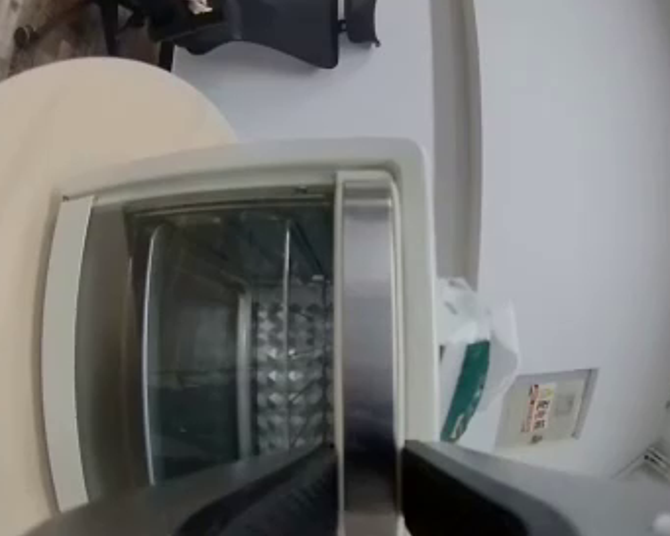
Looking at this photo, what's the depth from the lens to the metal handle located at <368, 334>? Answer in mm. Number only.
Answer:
98
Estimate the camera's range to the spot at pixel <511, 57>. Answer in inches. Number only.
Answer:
38.6
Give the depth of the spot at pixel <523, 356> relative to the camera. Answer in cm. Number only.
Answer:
111.8
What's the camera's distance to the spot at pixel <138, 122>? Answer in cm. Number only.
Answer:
27.1
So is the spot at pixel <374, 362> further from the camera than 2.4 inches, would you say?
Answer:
yes
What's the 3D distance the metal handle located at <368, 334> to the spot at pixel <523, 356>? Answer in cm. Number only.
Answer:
135.7
